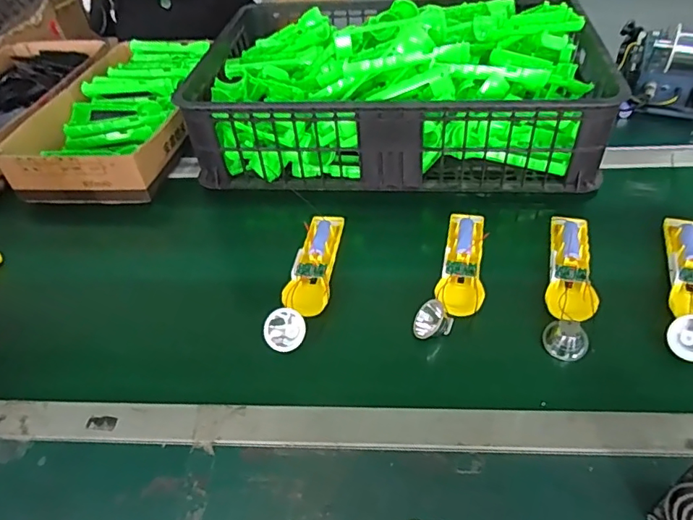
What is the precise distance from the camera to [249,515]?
1.395 ft

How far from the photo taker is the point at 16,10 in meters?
1.406

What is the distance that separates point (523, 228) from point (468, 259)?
0.656ft

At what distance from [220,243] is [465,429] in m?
0.500

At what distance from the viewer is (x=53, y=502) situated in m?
0.441

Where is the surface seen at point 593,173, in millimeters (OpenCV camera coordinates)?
(332, -116, 683)

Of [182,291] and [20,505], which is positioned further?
[182,291]

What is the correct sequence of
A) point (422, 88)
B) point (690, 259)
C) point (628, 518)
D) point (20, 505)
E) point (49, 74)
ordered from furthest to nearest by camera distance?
point (49, 74) → point (422, 88) → point (690, 259) → point (20, 505) → point (628, 518)

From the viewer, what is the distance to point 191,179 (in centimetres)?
80.3

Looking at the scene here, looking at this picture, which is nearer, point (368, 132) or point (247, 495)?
point (247, 495)

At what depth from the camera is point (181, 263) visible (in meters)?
0.805

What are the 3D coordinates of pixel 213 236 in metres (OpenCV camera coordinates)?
(-0.209, -0.037, 0.813)

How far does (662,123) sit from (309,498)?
0.759 metres

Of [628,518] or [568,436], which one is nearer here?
[628,518]

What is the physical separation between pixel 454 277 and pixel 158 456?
35.2 cm

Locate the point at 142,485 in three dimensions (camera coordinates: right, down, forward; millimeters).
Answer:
(-177, 196, 448)

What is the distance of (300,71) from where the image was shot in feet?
2.758

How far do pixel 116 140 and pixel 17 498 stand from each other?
51.3 cm

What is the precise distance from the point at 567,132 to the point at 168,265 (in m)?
0.602

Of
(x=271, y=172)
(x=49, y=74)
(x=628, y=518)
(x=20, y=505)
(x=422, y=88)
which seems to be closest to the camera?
(x=628, y=518)

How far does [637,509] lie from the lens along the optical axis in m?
0.405

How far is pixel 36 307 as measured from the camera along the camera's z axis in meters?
0.722

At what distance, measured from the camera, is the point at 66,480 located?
455 millimetres
